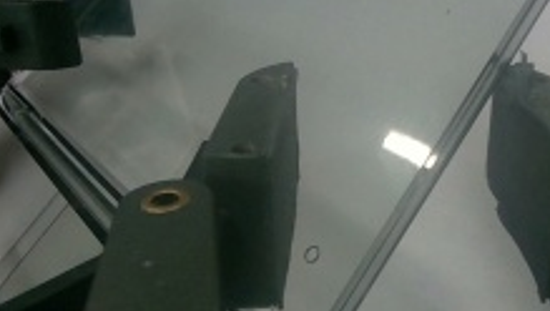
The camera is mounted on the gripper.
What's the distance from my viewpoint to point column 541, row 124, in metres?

~0.077 m

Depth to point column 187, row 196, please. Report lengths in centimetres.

~7.4 cm

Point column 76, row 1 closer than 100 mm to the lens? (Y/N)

N

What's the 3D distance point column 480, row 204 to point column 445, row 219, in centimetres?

~0.9 cm

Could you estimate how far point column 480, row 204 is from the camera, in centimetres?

~12.5 cm

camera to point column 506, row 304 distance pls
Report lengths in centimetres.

~11.1 cm

